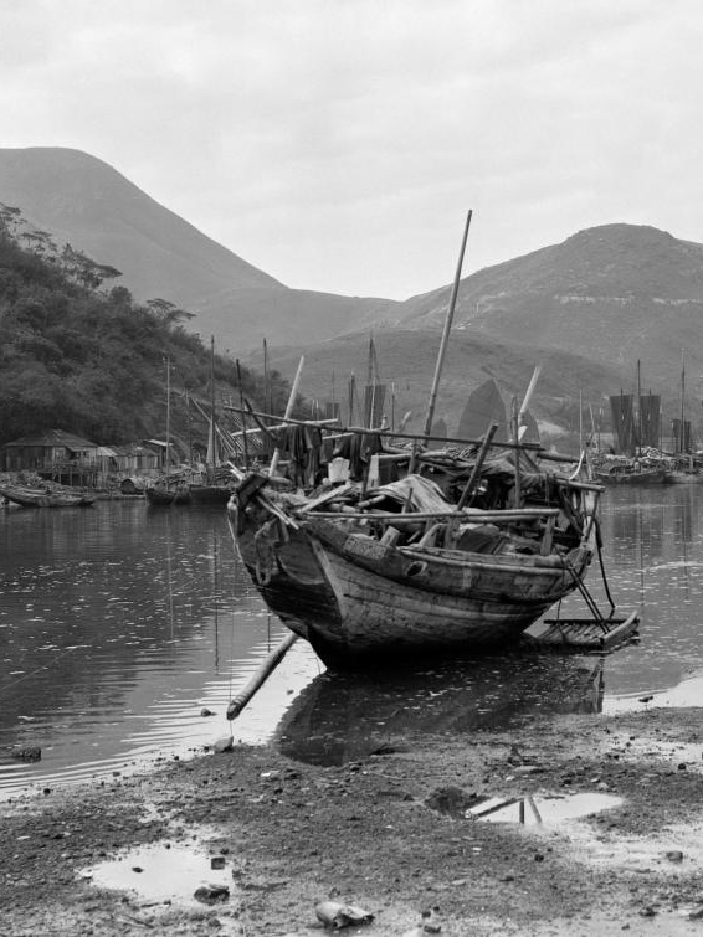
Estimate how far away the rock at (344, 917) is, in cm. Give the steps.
Edges: (315, 908), (374, 920)
Real span ≈ 38.9 cm
Span in the image = √((374 − 315)² + (920 − 908)²) = 60 px
Focal length ≈ 1310 px
Distance from the camera = focal length × real span ÷ span in the image = 1310 × 38.9 ÷ 60 = 849.3 cm
